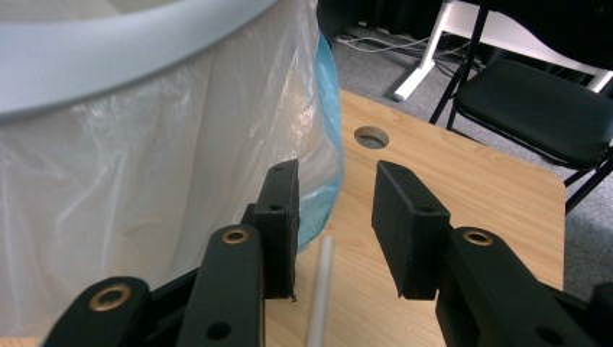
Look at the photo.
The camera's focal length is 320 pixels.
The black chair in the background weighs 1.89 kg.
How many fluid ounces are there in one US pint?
There are 16 US fluid ounces in one US pint.
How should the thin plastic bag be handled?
Gently, to avoid tearing it
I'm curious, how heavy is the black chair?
The black chair weighs 1.89 kg.
Depth estimate for the white rod @ (323, 289), please. I need it in inches. Reply in plain English.
Approximately 11.3 inches.
Between point (330, 259) and the white rod @ (323, 289), what's the distance, in inches? Reply in plain English.
~1.3 inches
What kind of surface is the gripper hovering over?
A light wooden tabletop
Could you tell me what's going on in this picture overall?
A dark two-fingered gripper reaches over a wooden tabletop, with a slim pale rod lying below the gap between its fingers. On the left is a large container with a light rim and a translucent plastic bag. A black chair stands on grey carpet in the background.
